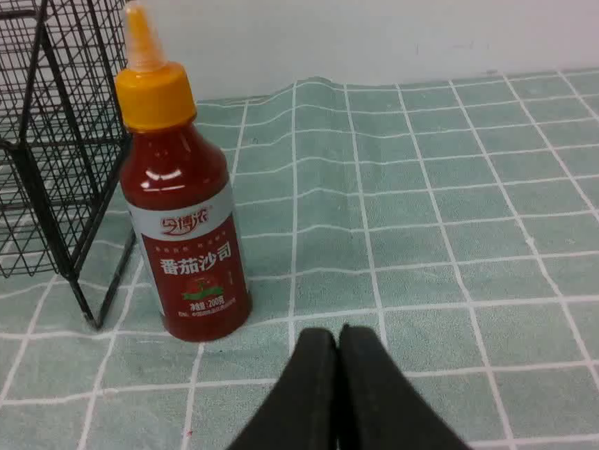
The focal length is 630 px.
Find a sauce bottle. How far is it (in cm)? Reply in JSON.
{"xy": [174, 174], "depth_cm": 28.4}
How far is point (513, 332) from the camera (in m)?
0.327
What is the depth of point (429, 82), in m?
0.589
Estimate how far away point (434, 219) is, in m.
0.413
